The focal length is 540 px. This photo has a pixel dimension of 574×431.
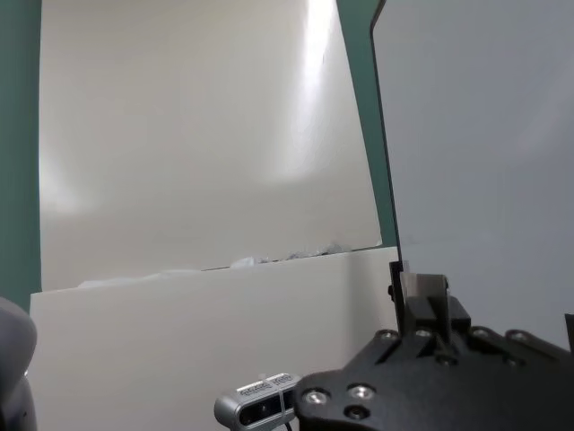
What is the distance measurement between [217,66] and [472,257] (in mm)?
1043

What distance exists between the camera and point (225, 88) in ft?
4.739

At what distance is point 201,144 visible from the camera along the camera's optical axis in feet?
4.607

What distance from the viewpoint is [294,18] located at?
4.883 ft

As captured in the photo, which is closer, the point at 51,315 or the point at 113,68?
the point at 51,315

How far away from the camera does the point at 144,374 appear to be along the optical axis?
1117 millimetres

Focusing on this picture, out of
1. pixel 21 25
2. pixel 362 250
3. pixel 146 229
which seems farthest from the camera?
pixel 21 25

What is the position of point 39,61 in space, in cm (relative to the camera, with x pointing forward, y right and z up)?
(149.3, -69.7, 43.9)

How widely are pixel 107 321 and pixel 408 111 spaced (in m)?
0.763

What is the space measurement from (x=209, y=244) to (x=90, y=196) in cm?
33.6

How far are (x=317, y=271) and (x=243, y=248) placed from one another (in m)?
0.262

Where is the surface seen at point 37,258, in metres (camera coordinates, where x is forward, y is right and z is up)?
(1.352, -0.635, -0.087)

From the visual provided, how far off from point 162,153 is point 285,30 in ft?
1.548

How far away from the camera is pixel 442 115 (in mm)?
660

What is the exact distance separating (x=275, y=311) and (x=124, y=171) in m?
0.577

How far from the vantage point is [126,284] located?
1.182 m

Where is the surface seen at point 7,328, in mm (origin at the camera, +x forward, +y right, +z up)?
(467, -245, -90)

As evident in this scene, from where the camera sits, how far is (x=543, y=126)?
1.456 feet

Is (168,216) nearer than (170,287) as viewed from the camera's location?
No

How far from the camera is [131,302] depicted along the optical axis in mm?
1164

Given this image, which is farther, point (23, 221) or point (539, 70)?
point (23, 221)

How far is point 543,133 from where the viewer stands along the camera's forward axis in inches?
17.46

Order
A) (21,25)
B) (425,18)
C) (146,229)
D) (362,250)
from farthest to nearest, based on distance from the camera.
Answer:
(21,25) > (146,229) > (362,250) > (425,18)
